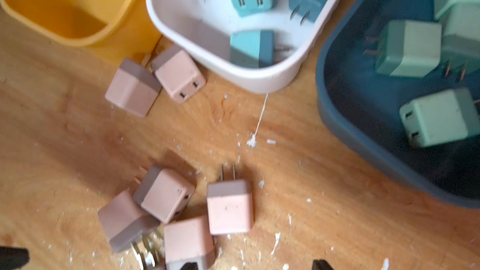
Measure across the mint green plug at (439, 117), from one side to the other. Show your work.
Physical size ≈ 4.0 cm
Edge pixels: (433, 94), (447, 142)
Apparent size = √((447 - 433)² + (142 - 94)²) = 50 px
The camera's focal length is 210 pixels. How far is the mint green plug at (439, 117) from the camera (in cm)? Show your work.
Distance = focal length · physical size / apparent size = 210 · 4.0 / 50 = 16.8 cm
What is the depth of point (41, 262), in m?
0.238
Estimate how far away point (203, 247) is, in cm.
19.3
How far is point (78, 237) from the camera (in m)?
0.236
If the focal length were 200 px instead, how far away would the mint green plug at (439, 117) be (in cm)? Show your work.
Distance = focal length · physical size / apparent size = 200 · 4.0 / 50 = 16.0 cm
